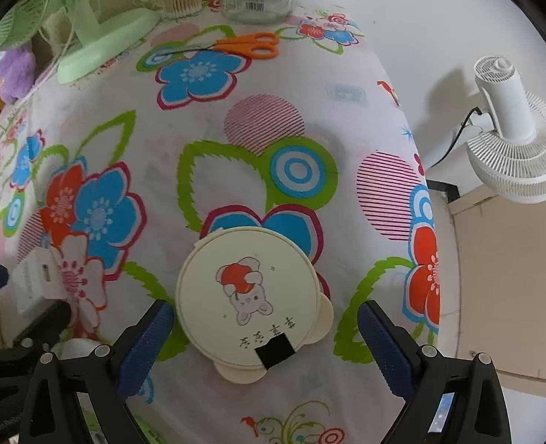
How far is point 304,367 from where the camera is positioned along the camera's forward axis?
10.7 cm

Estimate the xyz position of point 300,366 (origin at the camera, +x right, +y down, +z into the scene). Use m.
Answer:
(0.016, 0.079, 0.107)

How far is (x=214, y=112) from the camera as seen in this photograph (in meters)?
0.147

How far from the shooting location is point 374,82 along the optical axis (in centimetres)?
17.0

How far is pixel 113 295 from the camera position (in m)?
0.110

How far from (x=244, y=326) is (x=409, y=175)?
0.491 ft

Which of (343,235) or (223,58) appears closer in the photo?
(343,235)

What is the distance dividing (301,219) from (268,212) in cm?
1.9

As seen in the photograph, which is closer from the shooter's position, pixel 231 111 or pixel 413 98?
pixel 231 111

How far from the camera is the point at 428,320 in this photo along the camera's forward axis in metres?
0.118

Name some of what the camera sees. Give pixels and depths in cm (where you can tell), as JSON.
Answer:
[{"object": "white fan", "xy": [515, 129]}, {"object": "round cream lid", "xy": [248, 295], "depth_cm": 10.8}]

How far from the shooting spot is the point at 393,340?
7.3 cm

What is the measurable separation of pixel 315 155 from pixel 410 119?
57.3 cm

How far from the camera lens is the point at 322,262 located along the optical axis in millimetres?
124

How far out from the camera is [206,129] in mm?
142

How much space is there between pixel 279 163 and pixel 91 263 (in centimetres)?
14.0

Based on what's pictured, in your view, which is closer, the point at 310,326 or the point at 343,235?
the point at 310,326

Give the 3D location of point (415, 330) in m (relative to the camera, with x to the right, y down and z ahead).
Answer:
(0.094, 0.068, 0.115)
